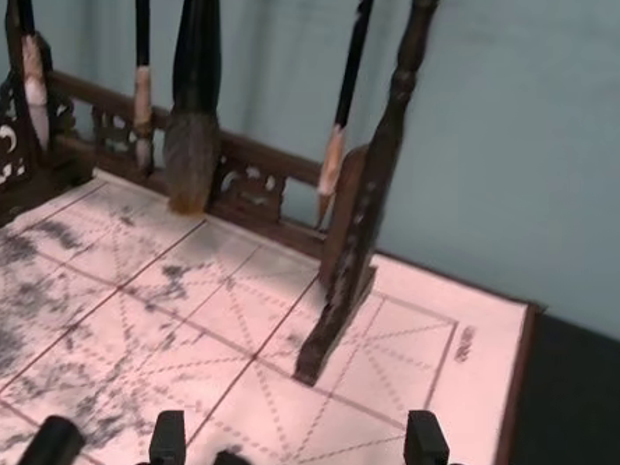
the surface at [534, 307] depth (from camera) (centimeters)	39.7
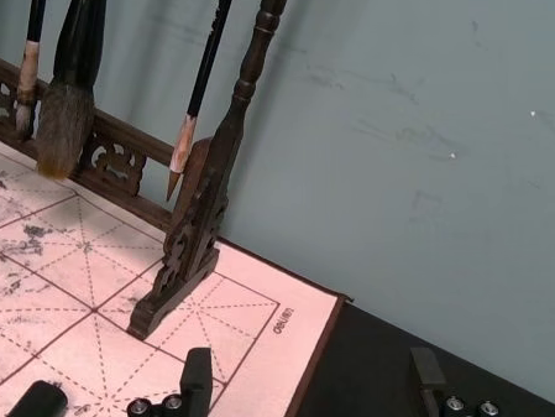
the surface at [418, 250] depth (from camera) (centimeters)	40.9
